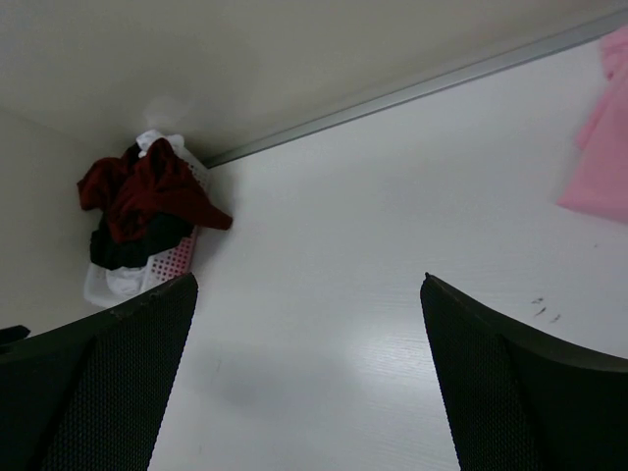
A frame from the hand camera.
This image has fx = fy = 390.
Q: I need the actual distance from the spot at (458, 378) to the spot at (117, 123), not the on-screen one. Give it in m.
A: 0.827 m.
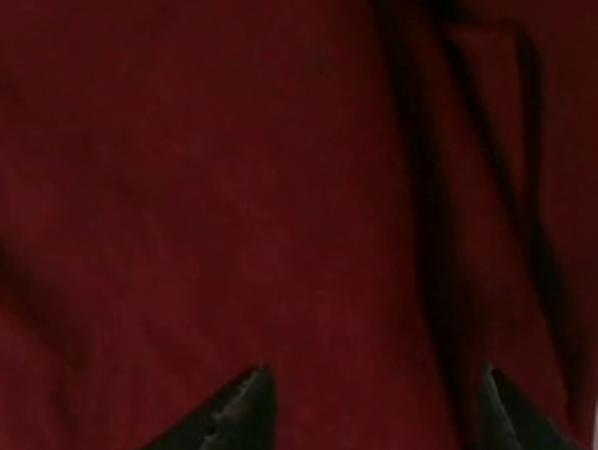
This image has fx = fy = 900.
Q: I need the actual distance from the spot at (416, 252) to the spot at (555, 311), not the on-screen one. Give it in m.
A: 0.031 m.
